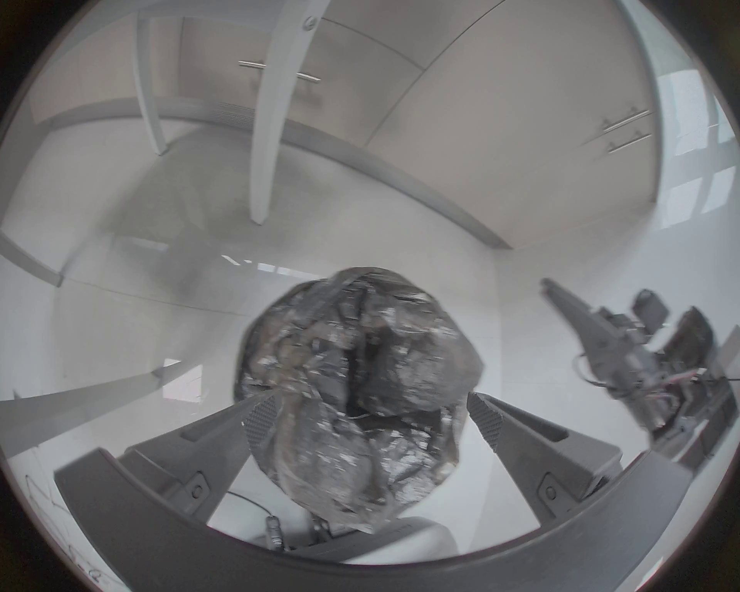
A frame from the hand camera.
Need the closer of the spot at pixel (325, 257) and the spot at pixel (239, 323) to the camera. The spot at pixel (239, 323).
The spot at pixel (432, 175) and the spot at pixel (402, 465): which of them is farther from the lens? The spot at pixel (432, 175).
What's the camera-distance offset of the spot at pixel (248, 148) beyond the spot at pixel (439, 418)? About 16.9cm.
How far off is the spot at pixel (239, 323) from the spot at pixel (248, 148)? About 42.9cm.
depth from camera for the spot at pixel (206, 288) About 30.5cm.
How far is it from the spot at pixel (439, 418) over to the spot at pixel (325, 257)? About 37.9cm.
